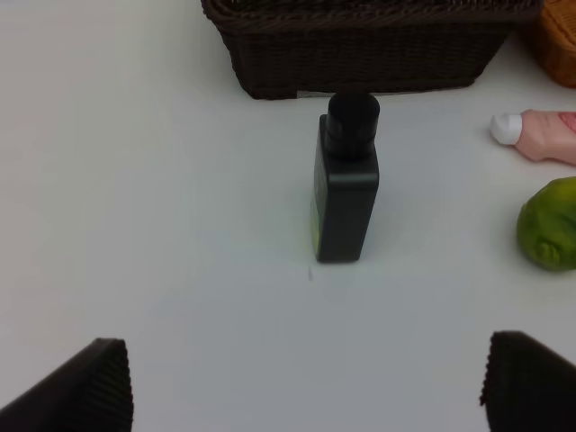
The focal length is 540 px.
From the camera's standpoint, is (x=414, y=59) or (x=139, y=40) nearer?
(x=414, y=59)

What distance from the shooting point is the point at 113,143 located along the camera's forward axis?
48.0cm

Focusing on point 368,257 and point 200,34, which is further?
point 200,34

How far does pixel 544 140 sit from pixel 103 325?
37.9 cm

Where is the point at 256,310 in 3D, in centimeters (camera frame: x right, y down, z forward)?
(-2.7, 6.5, 39.4)

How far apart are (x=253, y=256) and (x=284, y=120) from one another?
150 millimetres

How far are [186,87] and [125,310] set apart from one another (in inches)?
9.24

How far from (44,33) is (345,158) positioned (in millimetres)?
402

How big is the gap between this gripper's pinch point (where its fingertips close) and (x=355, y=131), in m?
0.195

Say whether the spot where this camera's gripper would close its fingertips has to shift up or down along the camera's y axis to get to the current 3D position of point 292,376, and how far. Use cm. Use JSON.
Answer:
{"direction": "down", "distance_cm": 7.5}

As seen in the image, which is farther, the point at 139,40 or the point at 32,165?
the point at 139,40

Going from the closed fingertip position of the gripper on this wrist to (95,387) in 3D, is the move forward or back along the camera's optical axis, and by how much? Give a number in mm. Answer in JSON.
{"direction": "back", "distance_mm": 20}

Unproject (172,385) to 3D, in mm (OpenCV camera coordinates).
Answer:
(-79, 109, 360)

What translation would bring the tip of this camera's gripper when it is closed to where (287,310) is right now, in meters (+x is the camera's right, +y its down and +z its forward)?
(-0.007, 0.035, 0.271)

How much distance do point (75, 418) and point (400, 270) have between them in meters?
0.343

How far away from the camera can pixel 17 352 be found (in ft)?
1.207

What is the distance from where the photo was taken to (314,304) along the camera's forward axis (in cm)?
39.8

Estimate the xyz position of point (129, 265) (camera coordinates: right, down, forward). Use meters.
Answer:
(-0.123, 0.035, 0.410)

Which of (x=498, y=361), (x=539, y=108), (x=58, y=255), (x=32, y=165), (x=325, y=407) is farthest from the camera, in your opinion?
(x=539, y=108)

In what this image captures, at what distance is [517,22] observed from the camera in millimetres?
452

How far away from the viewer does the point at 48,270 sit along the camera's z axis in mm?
405

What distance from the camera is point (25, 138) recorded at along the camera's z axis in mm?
478

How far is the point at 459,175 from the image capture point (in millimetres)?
475

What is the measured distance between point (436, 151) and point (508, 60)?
16.0 cm

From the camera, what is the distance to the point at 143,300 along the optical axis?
0.394m

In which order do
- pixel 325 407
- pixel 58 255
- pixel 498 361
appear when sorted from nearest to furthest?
pixel 498 361, pixel 325 407, pixel 58 255

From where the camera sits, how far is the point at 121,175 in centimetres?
45.9
